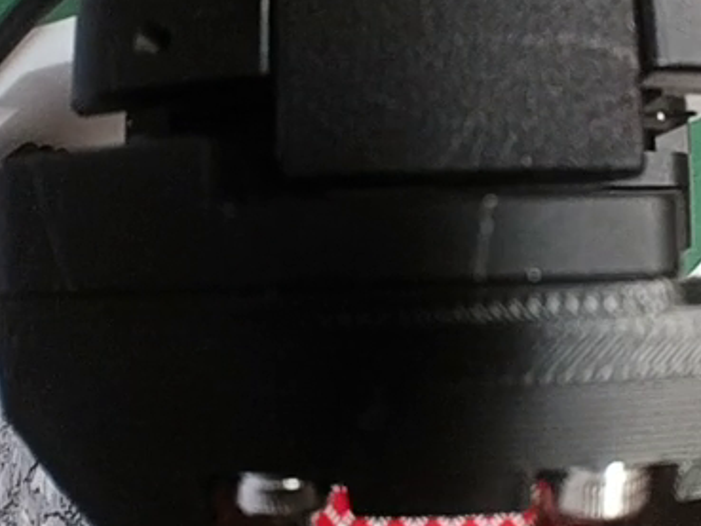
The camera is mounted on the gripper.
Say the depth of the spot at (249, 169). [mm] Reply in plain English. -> 55 mm, roughly.
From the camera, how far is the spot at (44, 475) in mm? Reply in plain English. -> The spot at (44, 475) sits about 287 mm away.
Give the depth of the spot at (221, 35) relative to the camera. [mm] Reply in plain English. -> 52 mm.
